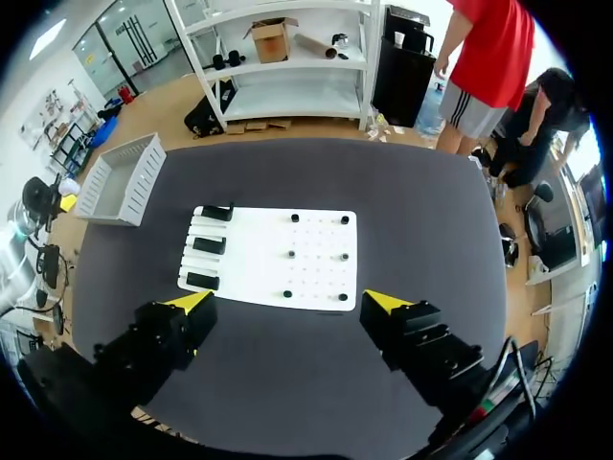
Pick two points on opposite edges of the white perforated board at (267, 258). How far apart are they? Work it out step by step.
Actual size ~ 15.6 cm
Opposite edges: (266, 304), (270, 209)
Size in pixels = sqrt((270 - 266)**2 + (304 - 209)**2) = 95 px
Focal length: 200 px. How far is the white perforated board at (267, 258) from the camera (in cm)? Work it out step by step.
Depth = focal length * actual size / size in pixels = 200 * 15.6 / 95 = 32.8 cm
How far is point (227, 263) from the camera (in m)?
0.315
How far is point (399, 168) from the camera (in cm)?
36.2
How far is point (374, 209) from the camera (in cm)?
33.3
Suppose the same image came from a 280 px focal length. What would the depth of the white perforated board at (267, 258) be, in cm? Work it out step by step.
Depth = focal length * actual size / size in pixels = 280 * 15.6 / 95 = 46.0 cm
